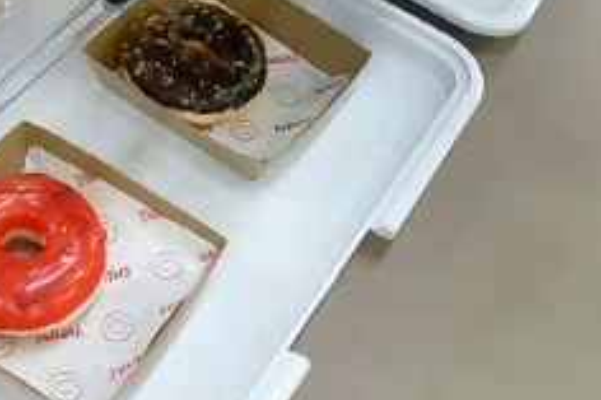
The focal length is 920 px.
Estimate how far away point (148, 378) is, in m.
0.464
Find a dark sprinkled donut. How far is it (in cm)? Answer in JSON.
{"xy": [194, 54], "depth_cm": 56.1}
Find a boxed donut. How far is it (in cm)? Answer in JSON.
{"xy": [306, 62], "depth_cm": 61.4}
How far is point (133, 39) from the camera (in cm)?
55.4
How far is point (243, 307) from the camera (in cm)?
50.3
